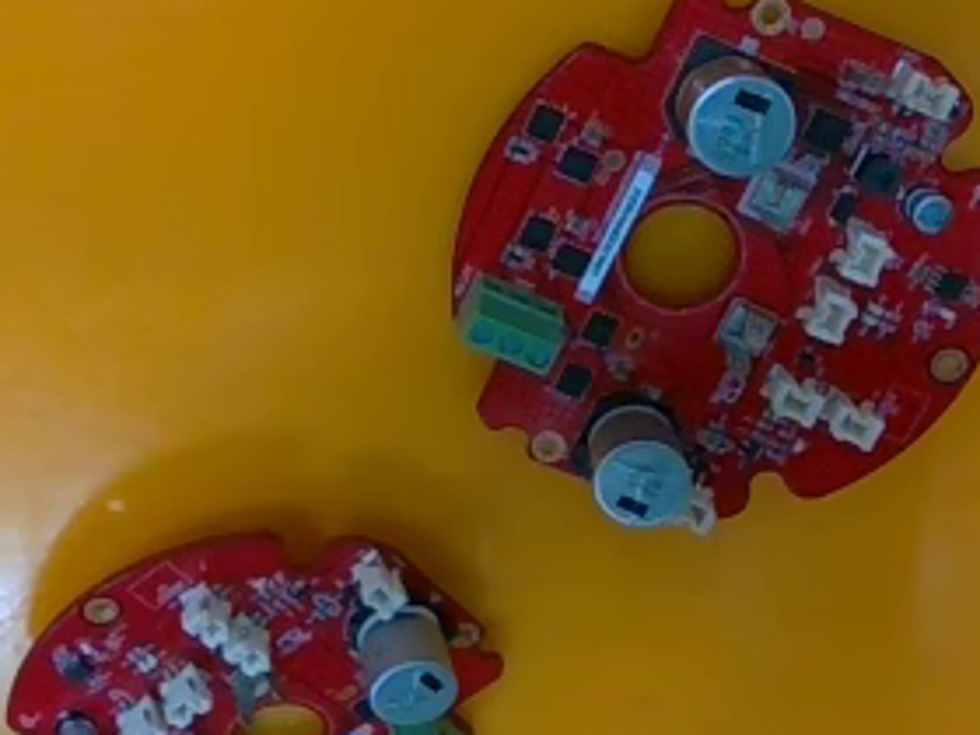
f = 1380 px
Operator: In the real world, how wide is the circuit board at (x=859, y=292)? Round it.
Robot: 9 cm wide.
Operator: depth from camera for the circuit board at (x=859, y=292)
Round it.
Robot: Somewhere near 23 cm.
